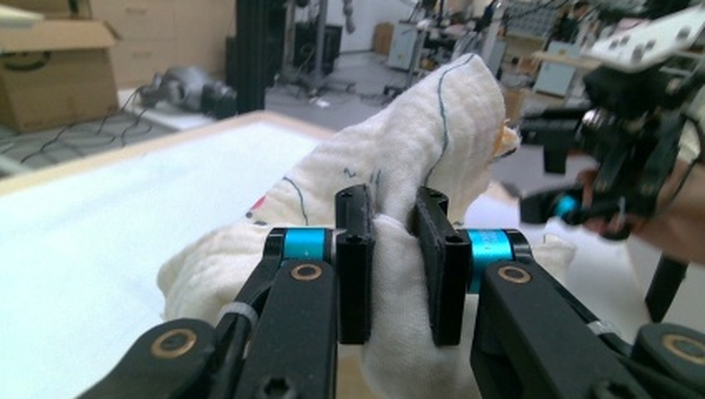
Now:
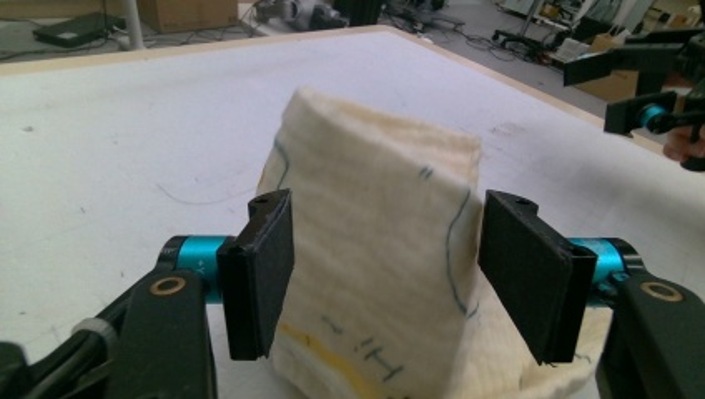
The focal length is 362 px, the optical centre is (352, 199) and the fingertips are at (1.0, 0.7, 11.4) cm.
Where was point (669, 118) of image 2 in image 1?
[581, 214]
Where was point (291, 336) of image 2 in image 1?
out of view
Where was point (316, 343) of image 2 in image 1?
out of view
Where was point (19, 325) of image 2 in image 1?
out of view
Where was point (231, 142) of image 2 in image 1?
out of view
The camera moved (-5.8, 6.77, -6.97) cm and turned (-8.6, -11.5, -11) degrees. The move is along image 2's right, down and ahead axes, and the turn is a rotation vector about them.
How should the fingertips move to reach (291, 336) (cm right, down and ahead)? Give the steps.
Match in image 1: out of view, so can't triangulate
Depth: about 12.8 cm
Right of the camera = (x - centre x) * depth / focal length = (291 - 352) * 12.8 / 362 = -2.2 cm
Down from the camera = (y - centre y) * depth / focal length = (336 - 199) * 12.8 / 362 = 4.8 cm
Offset = (right, down, depth) - fingertips = (-2.2, 4.8, 12.8) - (1.0, 0.7, 11.4) = (-3.2, 4.1, 1.4) cm
Would closing now pinch that exact spot? no
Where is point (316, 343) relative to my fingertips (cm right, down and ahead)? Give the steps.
Match in image 1: out of view, so can't triangulate
Depth: about 12.0 cm
Right of the camera = (x - centre x) * depth / focal length = (316 - 352) * 12.0 / 362 = -1.2 cm
Down from the camera = (y - centre y) * depth / focal length = (343 - 199) * 12.0 / 362 = 4.8 cm
Offset = (right, down, depth) - fingertips = (-1.2, 4.8, 12.0) - (1.0, 0.7, 11.4) = (-2.2, 4.1, 0.6) cm
Would closing now pinch that exact spot? no
